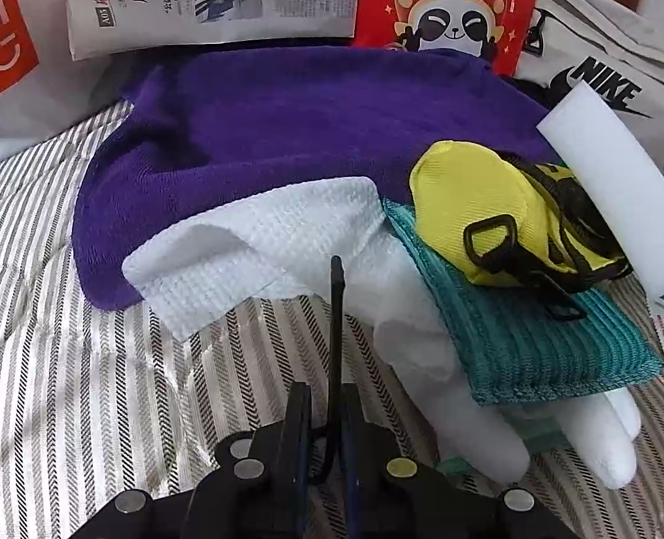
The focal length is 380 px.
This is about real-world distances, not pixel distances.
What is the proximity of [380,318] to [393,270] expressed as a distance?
0.027m

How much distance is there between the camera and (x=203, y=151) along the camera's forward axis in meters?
0.221

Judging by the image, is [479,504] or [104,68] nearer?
[479,504]

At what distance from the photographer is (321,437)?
114 mm

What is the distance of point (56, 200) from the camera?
0.192 m

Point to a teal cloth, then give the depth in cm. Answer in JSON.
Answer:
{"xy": [530, 343], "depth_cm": 9.9}

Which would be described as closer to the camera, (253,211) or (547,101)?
(253,211)

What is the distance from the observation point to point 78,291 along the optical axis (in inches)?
5.85

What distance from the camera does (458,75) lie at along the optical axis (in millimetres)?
358

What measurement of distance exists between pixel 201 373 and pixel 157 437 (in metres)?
0.029

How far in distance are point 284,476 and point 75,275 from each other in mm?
147

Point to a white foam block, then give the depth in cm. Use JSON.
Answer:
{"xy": [624, 197], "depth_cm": 10.2}

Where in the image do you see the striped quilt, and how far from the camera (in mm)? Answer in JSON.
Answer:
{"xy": [36, 362], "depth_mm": 121}

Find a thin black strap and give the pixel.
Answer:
(333, 327)

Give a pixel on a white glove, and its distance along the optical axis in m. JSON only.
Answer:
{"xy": [489, 424], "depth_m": 0.098}

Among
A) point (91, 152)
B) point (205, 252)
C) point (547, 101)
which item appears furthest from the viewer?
point (547, 101)

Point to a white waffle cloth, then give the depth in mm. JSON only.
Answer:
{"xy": [257, 252], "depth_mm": 128}

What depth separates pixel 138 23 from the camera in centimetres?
21.6

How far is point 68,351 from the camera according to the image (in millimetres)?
127

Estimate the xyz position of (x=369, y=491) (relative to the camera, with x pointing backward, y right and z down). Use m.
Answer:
(-0.069, 0.008, 0.046)

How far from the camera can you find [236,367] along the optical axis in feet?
0.439

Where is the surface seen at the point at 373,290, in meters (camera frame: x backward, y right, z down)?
(-0.141, 0.015, 0.008)

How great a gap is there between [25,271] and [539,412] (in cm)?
24.0
